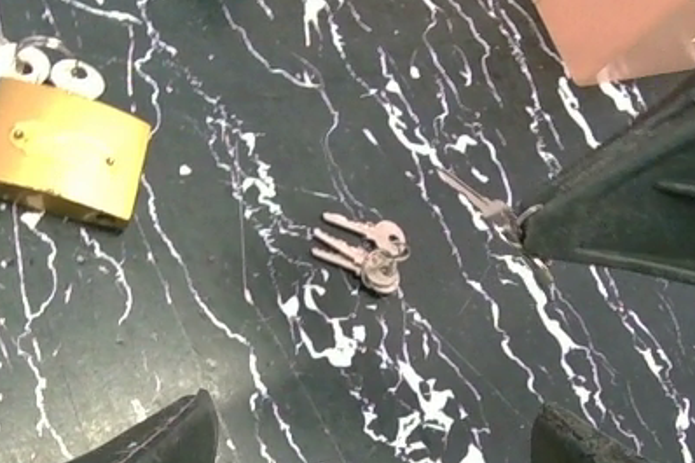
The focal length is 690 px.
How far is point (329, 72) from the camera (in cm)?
35.0
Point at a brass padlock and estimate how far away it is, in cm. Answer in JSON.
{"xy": [58, 151], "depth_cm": 25.2}
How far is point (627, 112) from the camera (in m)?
0.475
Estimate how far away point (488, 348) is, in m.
0.346
